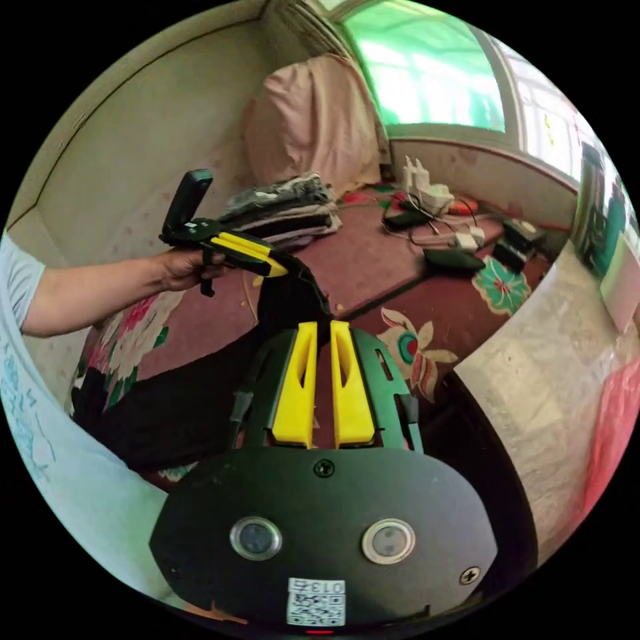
How far is the surface at [189, 452] from where the picture was taken, in centimetres? -> 31.8 cm
How much distance separates the camera from the surface at [379, 455], in centimetres? -> 4.7 cm
Depth estimate for the surface at [189, 313], please. (Unit: centimetres) -> 69.7 cm
How far from the camera would you say the surface at [405, 241] is, in centimetres? -> 55.8 cm
how far is the surface at [442, 401] from the surface at [189, 452] in real life
(Unit: centimetres) -> 57.1 cm
Pick the nearer of the surface at [475, 427] and the surface at [442, 401]. -> The surface at [475, 427]
I want to know how far the surface at [475, 427] is from the surface at [189, 313]. (Unit: centimetres) -> 95.5 cm
